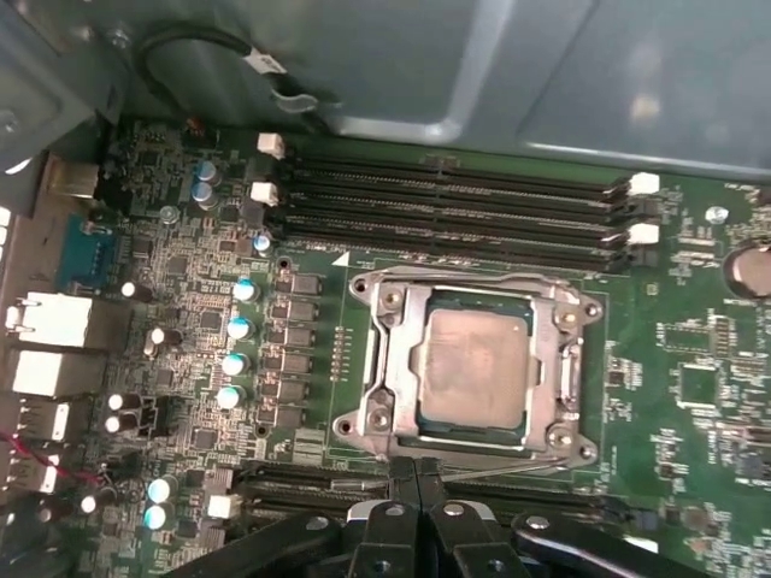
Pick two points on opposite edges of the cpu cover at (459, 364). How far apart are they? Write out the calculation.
Real size ≈ 8.3 cm
Opposite edges: (367, 359), (580, 371)
Apparent size = √((580 − 367)² + (371 − 359)²) = 213 px
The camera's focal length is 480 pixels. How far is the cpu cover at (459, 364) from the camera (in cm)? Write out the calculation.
Depth = focal length × real size / apparent size = 480 × 8.3 / 213 = 18.7 cm
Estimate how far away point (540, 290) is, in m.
0.19
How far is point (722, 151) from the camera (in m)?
0.19
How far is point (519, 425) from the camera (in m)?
0.18
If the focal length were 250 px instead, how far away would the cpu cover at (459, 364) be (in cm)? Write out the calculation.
Depth = focal length × real size / apparent size = 250 × 8.3 / 213 = 9.7 cm
